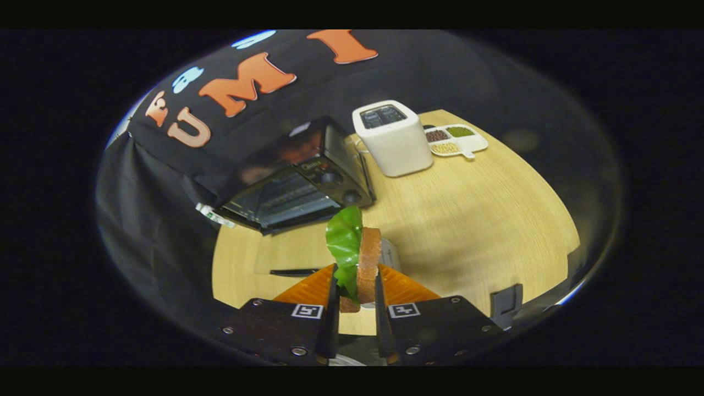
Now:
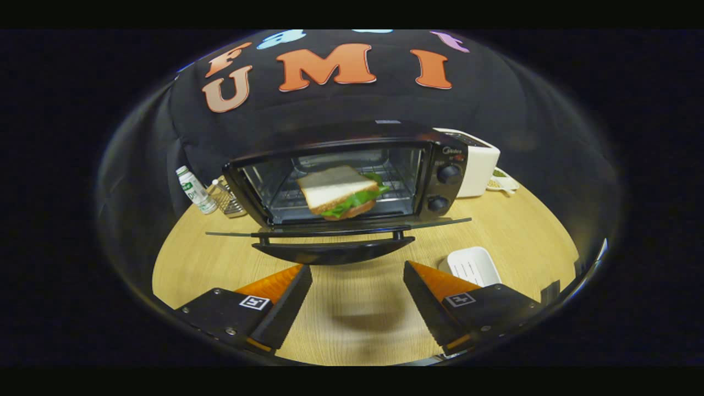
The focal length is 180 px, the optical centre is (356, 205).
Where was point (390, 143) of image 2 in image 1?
[274, 177]
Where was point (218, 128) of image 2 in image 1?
[210, 156]
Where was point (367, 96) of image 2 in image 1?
[303, 92]
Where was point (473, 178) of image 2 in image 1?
[402, 155]
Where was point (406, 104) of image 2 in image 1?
[346, 82]
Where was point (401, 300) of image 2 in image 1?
hidden
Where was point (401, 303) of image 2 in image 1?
hidden
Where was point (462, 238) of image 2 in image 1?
[391, 223]
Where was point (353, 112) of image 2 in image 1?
[303, 109]
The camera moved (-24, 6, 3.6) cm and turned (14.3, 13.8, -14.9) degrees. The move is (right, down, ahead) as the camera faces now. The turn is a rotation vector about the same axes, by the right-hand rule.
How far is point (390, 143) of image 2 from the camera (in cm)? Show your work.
Match in image 1: (274, 177)
Lens distortion: too large to triangulate
Depth by eye ≈ 21.7 cm
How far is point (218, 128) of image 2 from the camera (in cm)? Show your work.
Match in image 1: (210, 156)
Lens distortion: too large to triangulate
Depth by eye ≈ 56.9 cm
